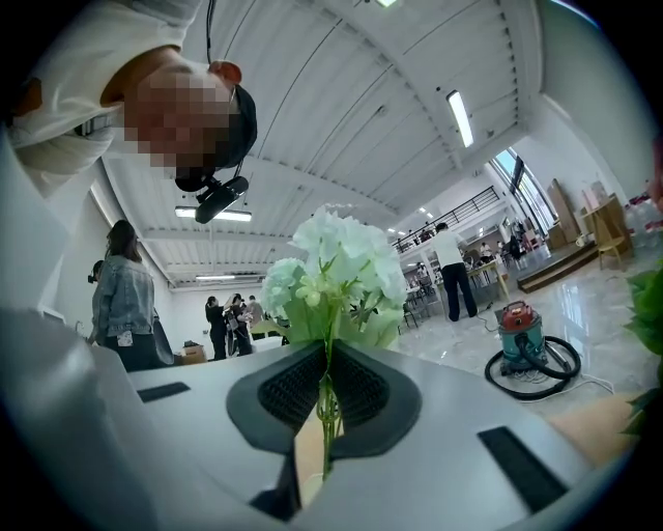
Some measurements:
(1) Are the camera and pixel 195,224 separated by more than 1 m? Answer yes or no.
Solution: Yes
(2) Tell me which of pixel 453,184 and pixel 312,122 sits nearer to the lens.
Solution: Pixel 312,122
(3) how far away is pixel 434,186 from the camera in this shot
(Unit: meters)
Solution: About 3.11 m
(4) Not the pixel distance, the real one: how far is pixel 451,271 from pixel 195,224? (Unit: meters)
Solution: About 4.70 m
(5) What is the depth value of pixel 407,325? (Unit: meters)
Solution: About 3.28 m
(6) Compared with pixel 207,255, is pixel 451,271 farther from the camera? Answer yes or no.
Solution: No
